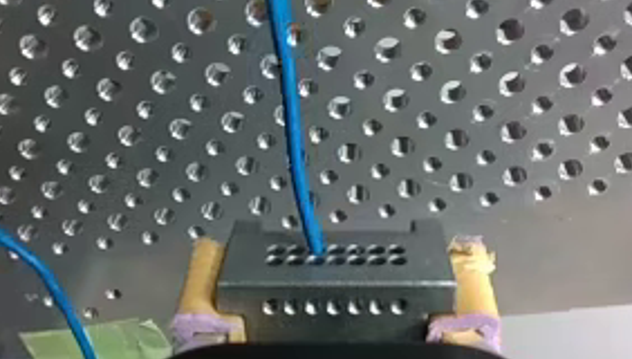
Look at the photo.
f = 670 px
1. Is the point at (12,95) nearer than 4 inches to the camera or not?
No
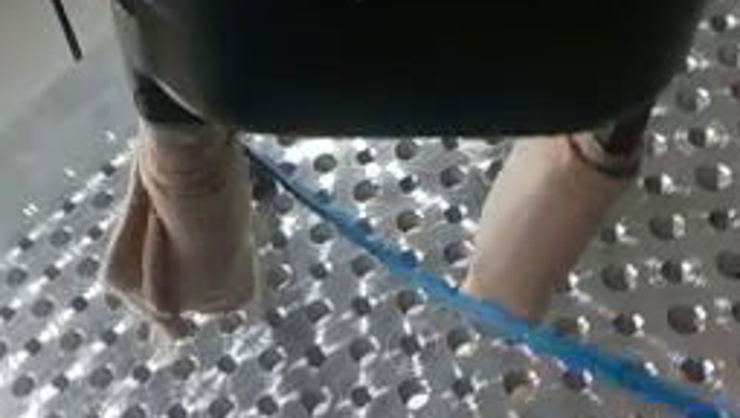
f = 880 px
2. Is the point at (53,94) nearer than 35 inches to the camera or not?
Yes
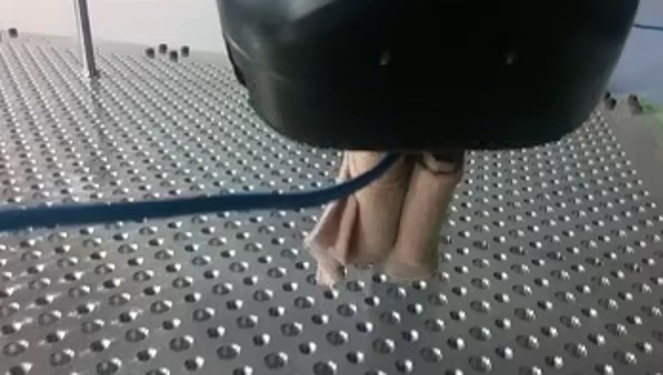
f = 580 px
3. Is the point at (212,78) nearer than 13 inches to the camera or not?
No
